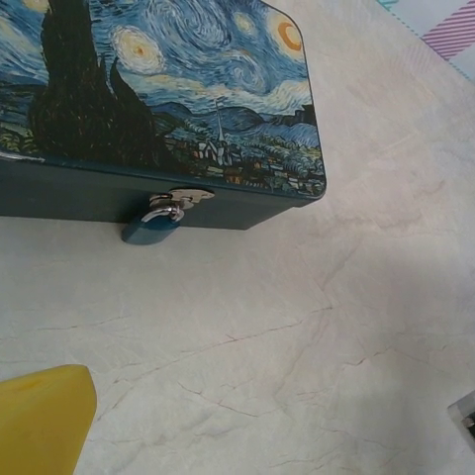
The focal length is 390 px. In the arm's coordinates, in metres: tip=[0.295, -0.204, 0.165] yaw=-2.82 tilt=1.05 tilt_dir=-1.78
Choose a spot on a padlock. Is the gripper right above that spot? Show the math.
Padlock: at (157, 223)
Going straight down, the gripper lands at: (94, 393)
Error right in the picture ≈ 0.009 m
Error up in the picture ≈ 0.086 m
Picture right, in the arm's axes = (cos(yaw), sin(yaw)) = (cos(-2.82), sin(-2.82)) = (-0.949, -0.316)
Picture up, in the arm's axes = (-sin(yaw), cos(yaw)) = (0.316, -0.949)
Move = error right × picture right + error up × picture up = 0.009 × (-0.949, -0.316) + 0.086 × (0.316, -0.949) = (0.019, -0.084) m
New position = tip + move = (0.295, -0.204) + (0.019, -0.084) = (0.314, -0.288) m
Distance to move = √(0.019² + (-0.084)²) = 0.086 m
Lined up (within 0.02 m)? 0.086 ≥ 0.02, so no
